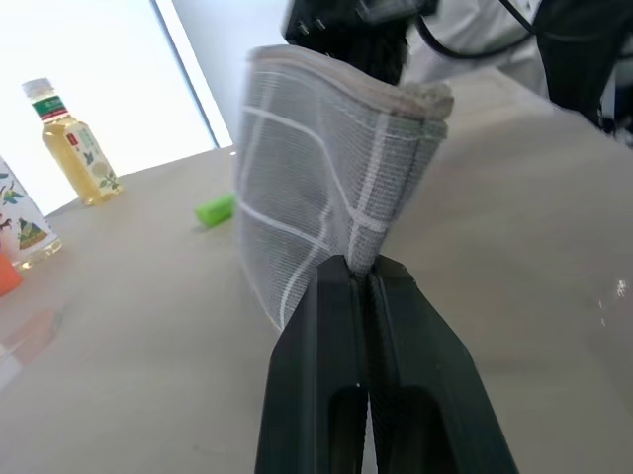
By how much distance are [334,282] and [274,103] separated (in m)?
0.094

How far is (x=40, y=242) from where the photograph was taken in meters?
0.446

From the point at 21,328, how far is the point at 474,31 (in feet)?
2.784

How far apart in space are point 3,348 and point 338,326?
0.308 m

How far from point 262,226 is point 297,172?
2.7 centimetres

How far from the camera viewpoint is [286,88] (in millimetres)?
138

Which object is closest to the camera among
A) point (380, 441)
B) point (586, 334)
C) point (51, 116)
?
point (380, 441)

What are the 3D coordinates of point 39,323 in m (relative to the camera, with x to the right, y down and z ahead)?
(-0.207, 0.063, 0.287)

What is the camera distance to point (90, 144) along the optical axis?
24.56 inches

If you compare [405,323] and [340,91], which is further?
[340,91]

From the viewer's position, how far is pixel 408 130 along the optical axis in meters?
0.072

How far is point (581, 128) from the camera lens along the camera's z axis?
0.271 m

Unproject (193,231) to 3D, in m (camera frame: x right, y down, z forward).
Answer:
(-0.113, -0.007, 0.358)

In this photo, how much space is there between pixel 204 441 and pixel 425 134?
0.125 meters

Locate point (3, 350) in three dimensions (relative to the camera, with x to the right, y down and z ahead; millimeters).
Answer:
(-217, 78, 267)

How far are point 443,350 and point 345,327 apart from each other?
17mm

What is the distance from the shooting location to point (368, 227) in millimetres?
82

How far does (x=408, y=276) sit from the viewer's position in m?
0.077

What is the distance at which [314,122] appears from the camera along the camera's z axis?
122 millimetres

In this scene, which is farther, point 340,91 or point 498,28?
point 498,28

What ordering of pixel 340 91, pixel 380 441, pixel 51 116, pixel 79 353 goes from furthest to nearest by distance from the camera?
1. pixel 51 116
2. pixel 79 353
3. pixel 340 91
4. pixel 380 441

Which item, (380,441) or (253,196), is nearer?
(380,441)

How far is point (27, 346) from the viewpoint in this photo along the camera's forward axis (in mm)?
261
